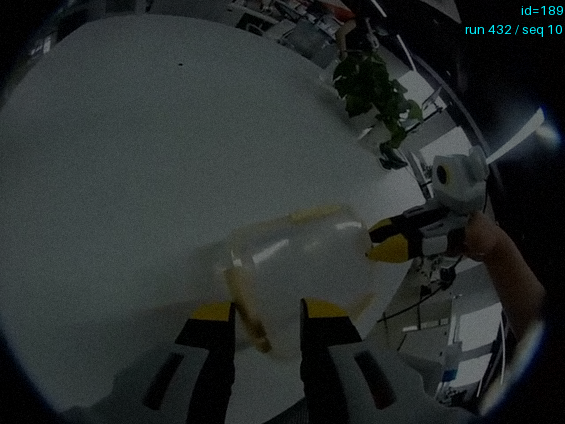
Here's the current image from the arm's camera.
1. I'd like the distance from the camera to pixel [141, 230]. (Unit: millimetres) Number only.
138
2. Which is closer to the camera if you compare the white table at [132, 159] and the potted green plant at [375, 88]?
white table
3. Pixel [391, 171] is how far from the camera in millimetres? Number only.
705
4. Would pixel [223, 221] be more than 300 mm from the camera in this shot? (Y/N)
N
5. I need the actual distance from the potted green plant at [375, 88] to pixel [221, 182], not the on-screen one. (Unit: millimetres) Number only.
566
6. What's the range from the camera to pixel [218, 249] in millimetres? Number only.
177
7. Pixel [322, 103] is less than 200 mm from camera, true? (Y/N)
N
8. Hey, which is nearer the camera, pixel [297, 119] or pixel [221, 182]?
pixel [221, 182]
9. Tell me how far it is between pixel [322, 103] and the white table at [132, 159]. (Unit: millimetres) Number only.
567
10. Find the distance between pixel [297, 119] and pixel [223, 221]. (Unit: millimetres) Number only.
294
